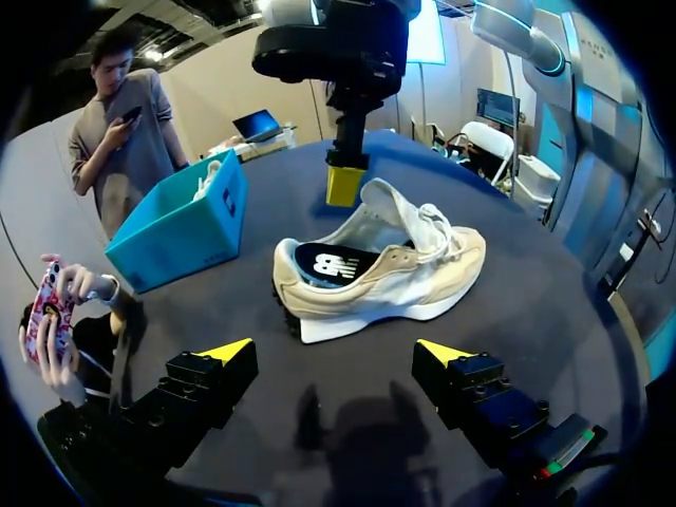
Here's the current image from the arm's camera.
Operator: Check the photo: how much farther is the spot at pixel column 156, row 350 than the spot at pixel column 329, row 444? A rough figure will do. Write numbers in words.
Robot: Ten centimetres.
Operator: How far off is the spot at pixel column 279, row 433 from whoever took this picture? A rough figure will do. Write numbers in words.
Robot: Eighteen centimetres.
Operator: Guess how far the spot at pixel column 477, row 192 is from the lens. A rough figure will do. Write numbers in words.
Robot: Forty-five centimetres.
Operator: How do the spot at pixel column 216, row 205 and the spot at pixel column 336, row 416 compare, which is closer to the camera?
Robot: The spot at pixel column 336, row 416.
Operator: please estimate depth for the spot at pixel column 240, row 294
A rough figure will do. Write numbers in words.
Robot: Thirty-four centimetres.
